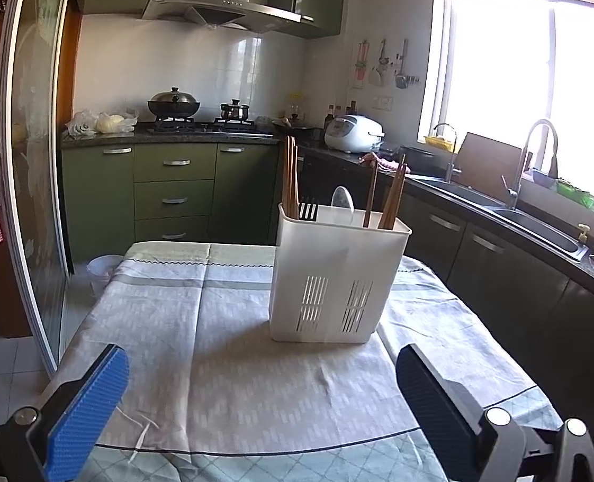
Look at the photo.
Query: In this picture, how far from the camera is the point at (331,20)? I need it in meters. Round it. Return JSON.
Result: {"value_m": 1.92}
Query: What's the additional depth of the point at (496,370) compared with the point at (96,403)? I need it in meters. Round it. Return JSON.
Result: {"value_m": 0.30}
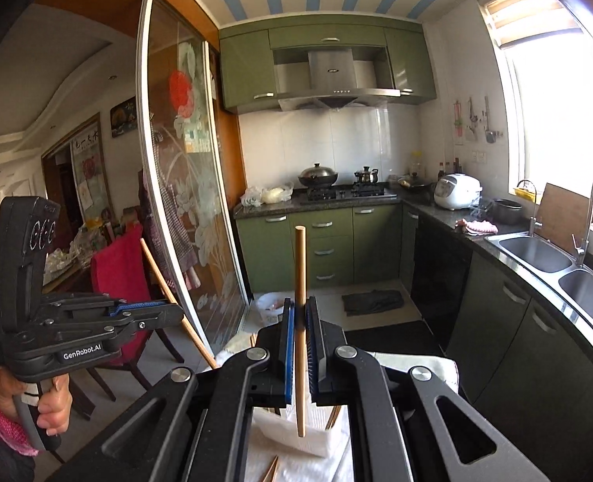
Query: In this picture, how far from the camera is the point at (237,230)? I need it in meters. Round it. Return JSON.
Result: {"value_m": 1.80}
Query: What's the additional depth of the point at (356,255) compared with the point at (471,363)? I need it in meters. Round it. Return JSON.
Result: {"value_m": 1.04}
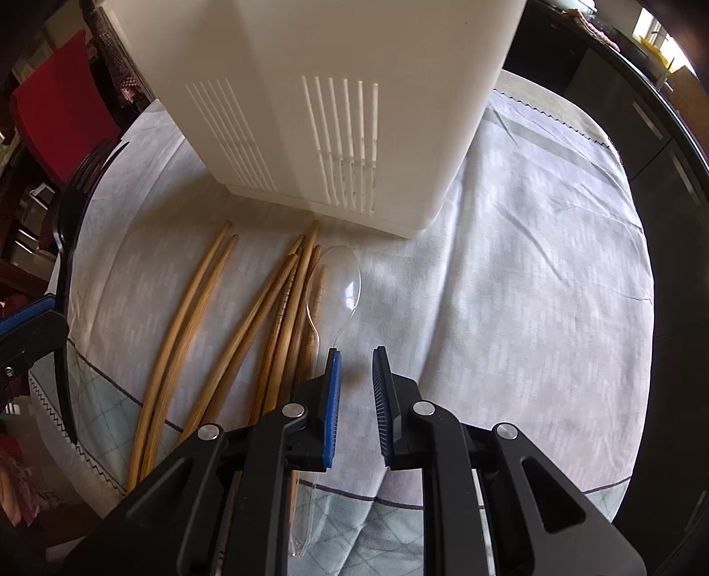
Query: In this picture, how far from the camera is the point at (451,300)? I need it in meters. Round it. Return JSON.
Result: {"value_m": 0.14}
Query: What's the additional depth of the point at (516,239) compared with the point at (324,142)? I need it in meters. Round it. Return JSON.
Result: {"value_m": 0.06}
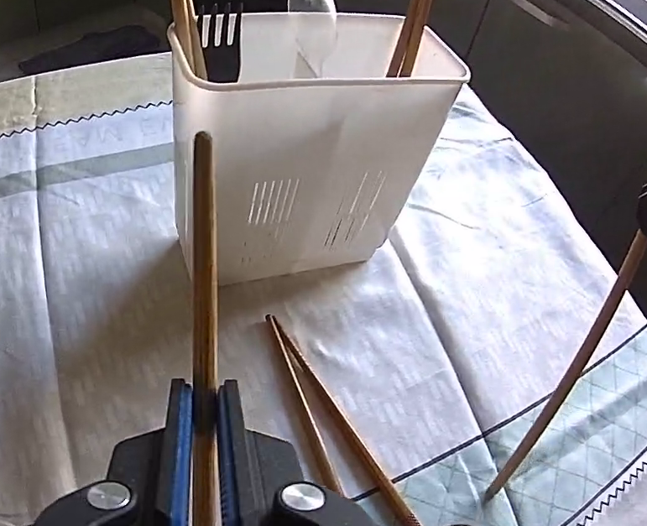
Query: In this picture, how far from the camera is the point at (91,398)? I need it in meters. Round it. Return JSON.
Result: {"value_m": 0.26}
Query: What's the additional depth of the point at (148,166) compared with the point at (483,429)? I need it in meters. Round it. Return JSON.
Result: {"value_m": 0.06}
